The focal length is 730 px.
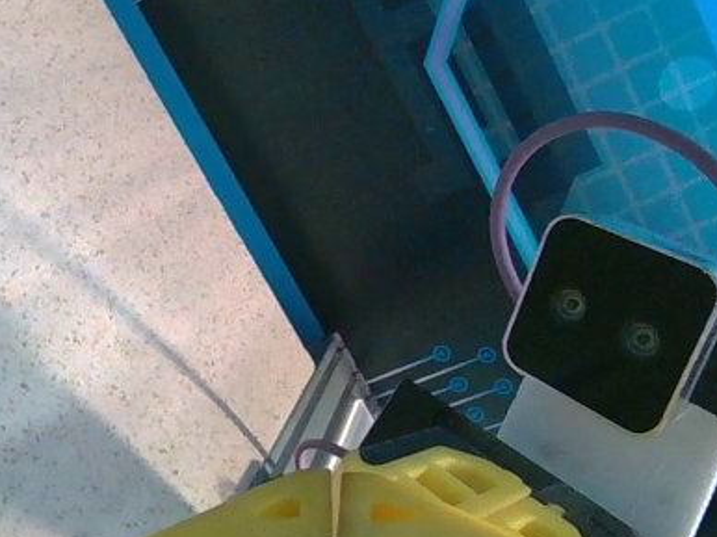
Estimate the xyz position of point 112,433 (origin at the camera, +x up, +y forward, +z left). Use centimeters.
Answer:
(-9.3, 40.5, 13.9)

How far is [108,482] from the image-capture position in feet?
1.274

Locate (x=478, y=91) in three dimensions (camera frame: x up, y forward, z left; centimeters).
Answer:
(15.1, 62.0, -10.2)

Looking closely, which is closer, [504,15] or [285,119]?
[504,15]

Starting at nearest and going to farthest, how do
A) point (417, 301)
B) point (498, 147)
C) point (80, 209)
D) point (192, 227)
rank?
1. point (80, 209)
2. point (192, 227)
3. point (498, 147)
4. point (417, 301)

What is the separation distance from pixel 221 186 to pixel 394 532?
23.81 inches

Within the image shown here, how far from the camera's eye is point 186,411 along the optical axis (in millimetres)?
472

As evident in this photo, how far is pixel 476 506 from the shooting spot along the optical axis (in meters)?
0.142

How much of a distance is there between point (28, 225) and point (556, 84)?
425mm

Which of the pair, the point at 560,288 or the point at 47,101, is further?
the point at 47,101

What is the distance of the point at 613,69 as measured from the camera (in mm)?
591

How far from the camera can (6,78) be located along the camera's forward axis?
1.446 feet

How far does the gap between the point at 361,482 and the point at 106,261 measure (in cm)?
40.9

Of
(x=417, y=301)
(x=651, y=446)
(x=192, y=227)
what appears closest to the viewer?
(x=651, y=446)

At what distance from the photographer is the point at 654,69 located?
0.584 m

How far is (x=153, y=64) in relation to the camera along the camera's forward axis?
2.058ft

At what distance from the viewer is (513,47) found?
0.601 m

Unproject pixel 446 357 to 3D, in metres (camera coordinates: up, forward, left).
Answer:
(-0.086, 0.713, -0.085)

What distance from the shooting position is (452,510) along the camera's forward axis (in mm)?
80

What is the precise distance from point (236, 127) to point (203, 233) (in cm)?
14.1

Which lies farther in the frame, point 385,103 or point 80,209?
point 385,103
